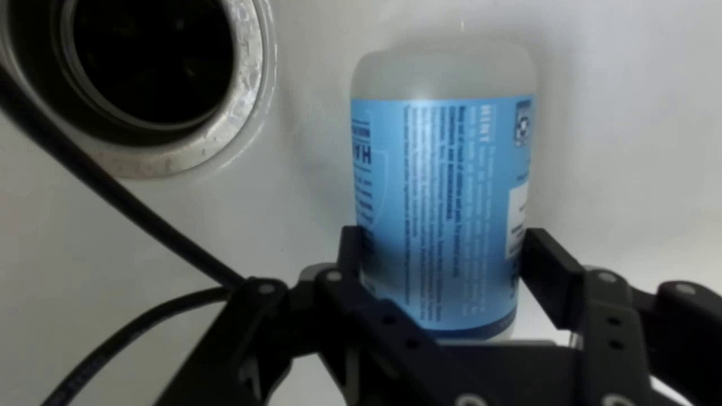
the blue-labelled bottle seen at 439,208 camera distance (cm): 13.9
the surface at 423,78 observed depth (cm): 12.9
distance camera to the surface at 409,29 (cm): 17.8
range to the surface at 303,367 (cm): 23.4
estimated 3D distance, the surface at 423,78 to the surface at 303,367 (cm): 17.6
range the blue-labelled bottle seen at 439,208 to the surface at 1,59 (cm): 18.8
